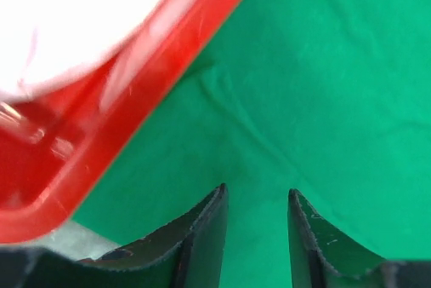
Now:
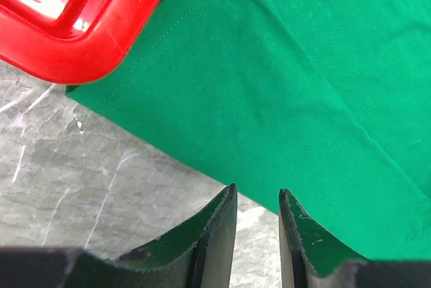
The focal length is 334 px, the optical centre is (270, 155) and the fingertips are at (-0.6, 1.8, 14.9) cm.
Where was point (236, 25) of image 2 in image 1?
[214, 137]
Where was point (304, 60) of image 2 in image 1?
[282, 164]
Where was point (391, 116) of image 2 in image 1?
[378, 208]
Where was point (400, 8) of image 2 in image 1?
[392, 109]
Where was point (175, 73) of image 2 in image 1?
[148, 182]
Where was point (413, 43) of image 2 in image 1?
[405, 139]
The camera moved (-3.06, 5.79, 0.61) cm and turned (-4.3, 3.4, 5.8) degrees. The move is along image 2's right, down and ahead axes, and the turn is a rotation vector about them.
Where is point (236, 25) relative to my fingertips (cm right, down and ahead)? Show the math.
Same point in image 1: (214, 137)
Lens distortion: small
Without the rotation = (214, 137) rotated by (4.3, -3.4, -5.8) degrees = (190, 118)
Shift in y = 118 − 25 = 93 px
Pixels from centre = 118 − 155 = -37 px
Depth = (focal length × move down − pixels from centre × move ahead) / shift = (334 × 5.79 − (-37) × 0.61) / 93 = (1933.86 − (-22.57)) / 93 = 1956.43 / 93 = 21.0 cm
Right of the camera = (x − centre x) × depth / focal length = (236 − 270) × 21.0 / 334 = -2.1 cm
Down from the camera = (y − centre y) × depth / focal length = (25 − 155) × 21.0 / 334 = -8.2 cm
Offset = (right, down, depth) − fingertips = (-2.1, -8.2, 21.0) − (-0.6, 1.8, 14.9) = (-1.5, -10.0, 6.1) cm
Would the fingertips close on that exact spot? no
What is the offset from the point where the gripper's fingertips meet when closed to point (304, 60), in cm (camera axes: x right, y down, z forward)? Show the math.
Same point in image 1: (282, 164)
Lens distortion: small
Without the rotation = (282, 164) rotated by (4.3, -3.4, -5.8) degrees = (262, 139)
Shift in y = 139 − 60 = 79 px
Pixels from centre = 139 − 155 = -16 px
Depth = (focal length × move down − pixels from centre × move ahead) / shift = (334 × 5.79 − (-16) × 0.61) / 79 = (1933.86 − (-9.76)) / 79 = 1943.62 / 79 = 24.6 cm
Right of the camera = (x − centre x) × depth / focal length = (304 − 270) × 24.6 / 334 = 2.5 cm
Down from the camera = (y − centre y) × depth / focal length = (60 − 155) × 24.6 / 334 = -7.0 cm
Offset = (right, down, depth) − fingertips = (2.5, -7.0, 24.6) − (-0.6, 1.8, 14.9) = (3.1, -8.8, 9.7) cm
Would the fingertips close on that exact spot? no
